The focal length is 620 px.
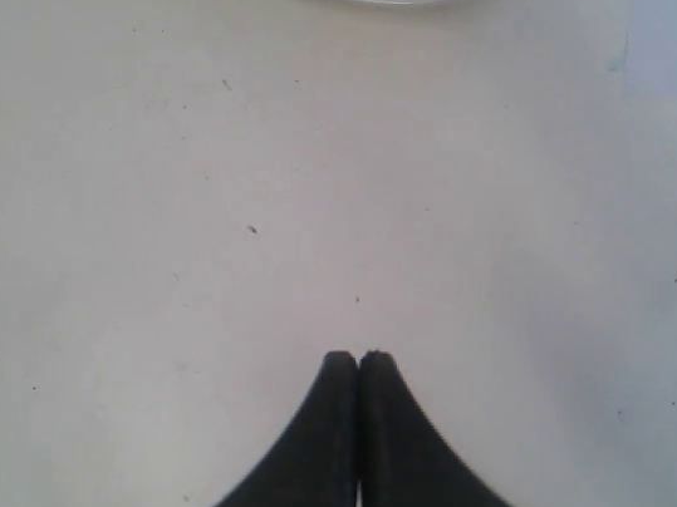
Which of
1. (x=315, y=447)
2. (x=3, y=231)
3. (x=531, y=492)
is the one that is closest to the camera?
(x=315, y=447)

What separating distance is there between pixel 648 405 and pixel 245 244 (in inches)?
7.31

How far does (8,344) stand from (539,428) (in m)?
0.237

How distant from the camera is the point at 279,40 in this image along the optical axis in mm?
312

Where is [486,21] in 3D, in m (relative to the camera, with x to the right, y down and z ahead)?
(0.074, -0.115, 0.304)

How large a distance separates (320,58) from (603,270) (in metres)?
0.167

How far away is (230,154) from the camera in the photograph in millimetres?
300

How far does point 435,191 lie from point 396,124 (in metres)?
0.039

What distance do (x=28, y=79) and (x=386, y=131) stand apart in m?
0.184

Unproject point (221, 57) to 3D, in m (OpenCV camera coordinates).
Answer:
(-0.059, -0.100, 0.312)

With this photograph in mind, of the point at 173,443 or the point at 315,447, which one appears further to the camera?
the point at 173,443

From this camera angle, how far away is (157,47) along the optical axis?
31.6 cm

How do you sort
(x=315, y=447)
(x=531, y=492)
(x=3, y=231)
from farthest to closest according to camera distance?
1. (x=3, y=231)
2. (x=531, y=492)
3. (x=315, y=447)

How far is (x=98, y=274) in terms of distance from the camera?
29.3 centimetres

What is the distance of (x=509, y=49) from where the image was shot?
0.983 ft

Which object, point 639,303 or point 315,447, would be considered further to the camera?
point 639,303

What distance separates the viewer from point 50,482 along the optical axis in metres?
0.273

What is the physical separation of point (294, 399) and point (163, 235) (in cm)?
9.9

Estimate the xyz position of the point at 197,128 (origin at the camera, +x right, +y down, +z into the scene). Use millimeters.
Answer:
(-69, -62, 305)

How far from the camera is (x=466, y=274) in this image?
10.83 inches

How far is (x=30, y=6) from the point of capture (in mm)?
327

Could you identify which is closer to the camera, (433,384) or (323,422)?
(323,422)

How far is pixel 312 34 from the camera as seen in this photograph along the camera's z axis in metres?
0.311
